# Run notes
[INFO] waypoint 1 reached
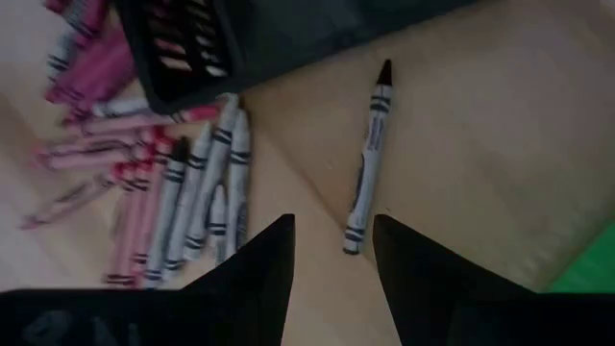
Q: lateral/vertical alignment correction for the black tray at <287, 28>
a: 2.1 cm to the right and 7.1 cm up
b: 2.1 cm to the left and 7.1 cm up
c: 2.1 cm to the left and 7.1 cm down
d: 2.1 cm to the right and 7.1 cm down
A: b
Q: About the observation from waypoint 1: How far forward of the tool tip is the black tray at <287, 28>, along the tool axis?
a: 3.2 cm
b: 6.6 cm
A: b
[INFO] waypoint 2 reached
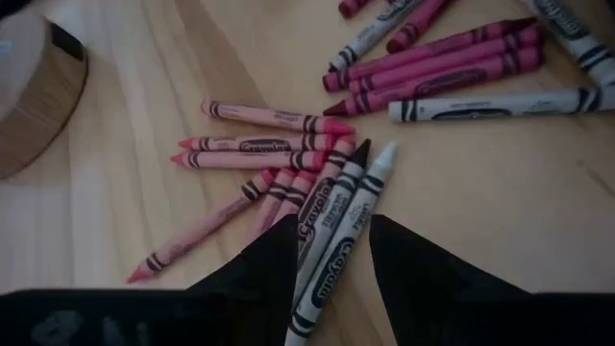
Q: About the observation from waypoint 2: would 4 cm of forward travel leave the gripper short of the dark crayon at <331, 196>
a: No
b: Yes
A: a
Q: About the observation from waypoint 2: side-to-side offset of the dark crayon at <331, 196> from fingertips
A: 0.1 cm to the left
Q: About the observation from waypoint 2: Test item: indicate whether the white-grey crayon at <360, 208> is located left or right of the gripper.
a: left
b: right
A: b
